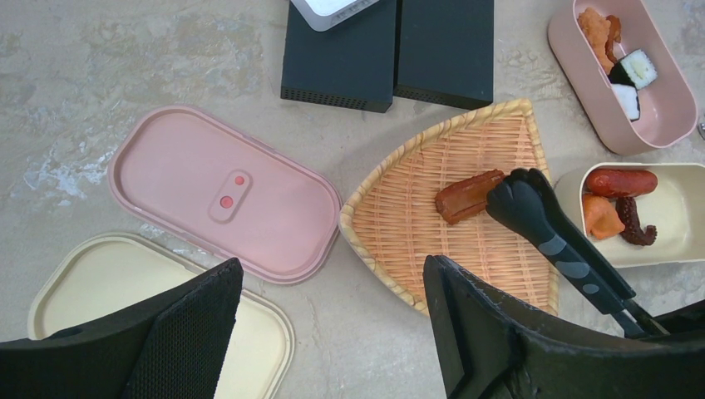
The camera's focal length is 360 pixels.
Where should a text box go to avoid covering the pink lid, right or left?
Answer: right
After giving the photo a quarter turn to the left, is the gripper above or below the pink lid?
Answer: above
